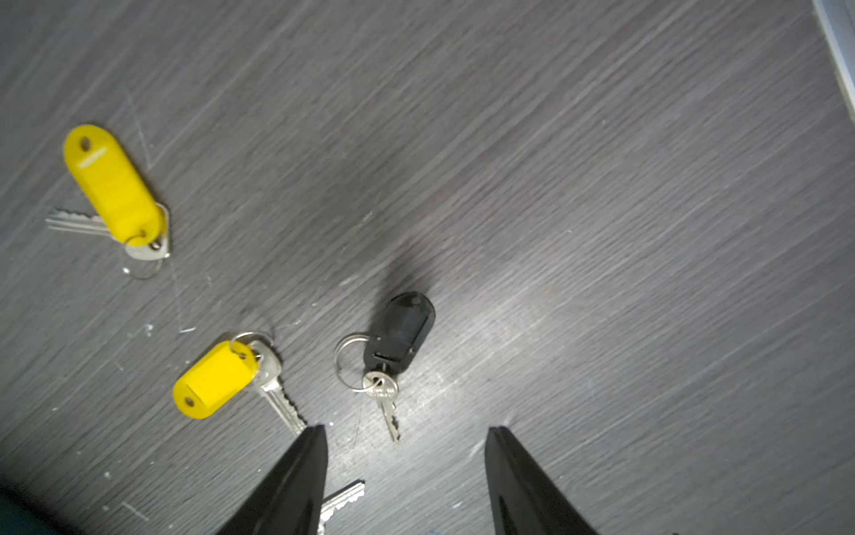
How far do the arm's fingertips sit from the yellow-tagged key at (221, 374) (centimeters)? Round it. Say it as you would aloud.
Ten centimetres

